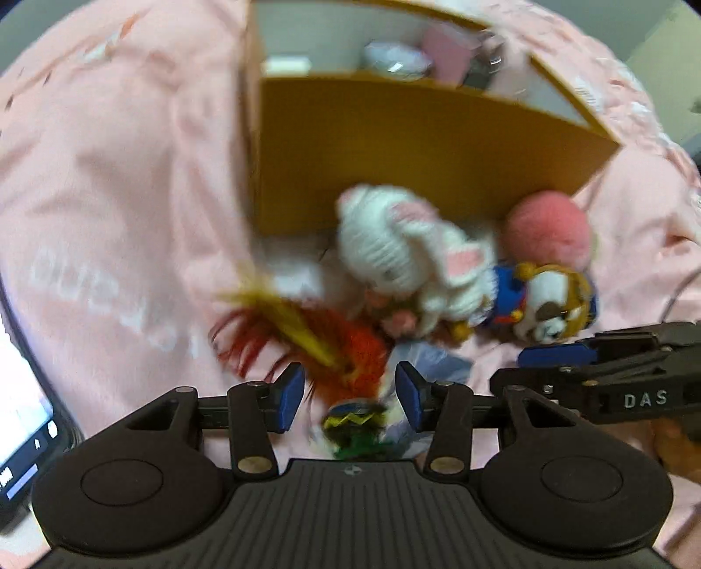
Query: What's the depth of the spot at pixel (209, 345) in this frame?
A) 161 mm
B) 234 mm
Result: A
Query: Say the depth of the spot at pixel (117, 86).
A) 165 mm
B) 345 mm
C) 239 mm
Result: A
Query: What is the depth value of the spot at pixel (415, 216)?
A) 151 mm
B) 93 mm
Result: A
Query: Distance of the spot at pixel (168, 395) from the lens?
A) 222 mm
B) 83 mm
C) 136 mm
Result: B
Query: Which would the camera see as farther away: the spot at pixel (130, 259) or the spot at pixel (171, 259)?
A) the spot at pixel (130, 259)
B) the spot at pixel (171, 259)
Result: B
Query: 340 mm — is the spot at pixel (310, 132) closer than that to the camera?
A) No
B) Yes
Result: B
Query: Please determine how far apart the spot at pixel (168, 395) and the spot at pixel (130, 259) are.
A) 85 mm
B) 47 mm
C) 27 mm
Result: A
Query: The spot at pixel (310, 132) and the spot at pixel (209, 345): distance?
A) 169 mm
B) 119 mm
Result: B
